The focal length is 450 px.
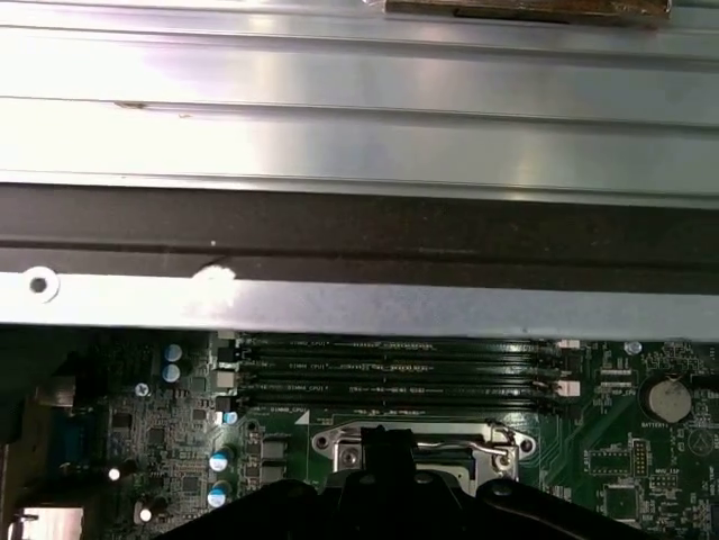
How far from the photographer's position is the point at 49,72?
0.770 ft

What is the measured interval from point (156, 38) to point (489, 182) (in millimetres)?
196

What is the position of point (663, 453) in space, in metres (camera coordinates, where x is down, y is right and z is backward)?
(0.084, 0.143, -0.207)

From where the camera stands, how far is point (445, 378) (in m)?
0.205

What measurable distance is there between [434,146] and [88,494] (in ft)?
0.743

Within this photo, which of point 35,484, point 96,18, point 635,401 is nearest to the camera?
point 35,484

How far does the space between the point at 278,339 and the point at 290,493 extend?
0.353ft

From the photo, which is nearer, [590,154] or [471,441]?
[471,441]

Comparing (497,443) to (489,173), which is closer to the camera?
(497,443)

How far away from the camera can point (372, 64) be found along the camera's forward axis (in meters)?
0.242

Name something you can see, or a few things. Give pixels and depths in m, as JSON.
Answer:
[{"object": "case wall", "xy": [360, 226], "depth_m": 0.059}]

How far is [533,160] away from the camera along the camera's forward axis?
0.240 metres

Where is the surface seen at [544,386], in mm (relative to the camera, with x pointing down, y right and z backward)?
(50, 84, -200)

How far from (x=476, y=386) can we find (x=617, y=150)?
153 mm

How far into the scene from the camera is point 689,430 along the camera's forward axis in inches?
8.19

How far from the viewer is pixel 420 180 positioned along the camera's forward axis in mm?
237

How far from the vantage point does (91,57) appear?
236mm

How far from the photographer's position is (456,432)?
0.202m
